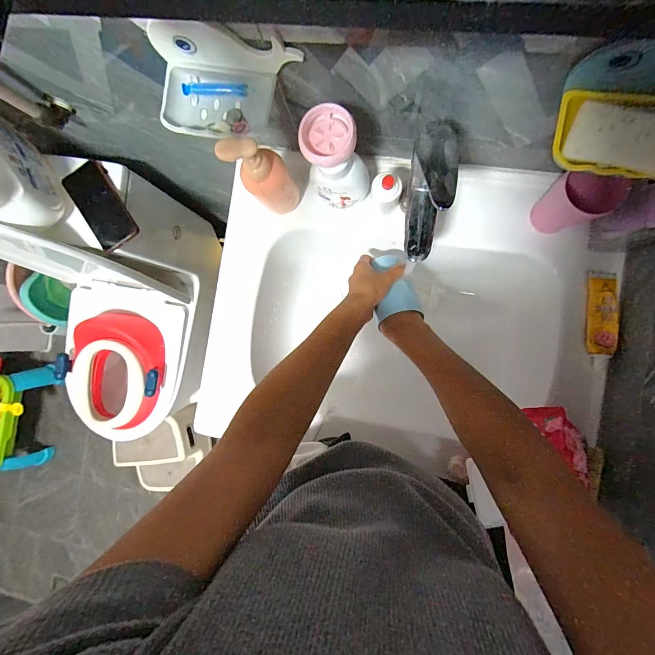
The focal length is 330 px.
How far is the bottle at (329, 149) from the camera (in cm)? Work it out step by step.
Edge pixels: (320, 103), (347, 207)
Physical size: about 14.3 cm
Size in the image = sqrt((347 - 320)^2 + (207 - 103)^2) = 107 px
Distance from the camera = focal length * physical size / size in the image = 330 * 14.3 / 107 = 44.1 cm
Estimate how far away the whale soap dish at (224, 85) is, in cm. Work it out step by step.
Edge pixels: (158, 54), (304, 54)
Physical size: about 15.8 cm
Size in the image = 304 - 158 = 146 px
Distance from the camera = focal length * physical size / size in the image = 330 * 15.8 / 146 = 35.7 cm
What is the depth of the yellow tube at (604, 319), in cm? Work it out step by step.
Edge pixels: (602, 273), (602, 355)
Physical size: about 11.7 cm
Size in the image = 355 - 273 = 82 px
Distance from the camera = focal length * physical size / size in the image = 330 * 11.7 / 82 = 47.1 cm
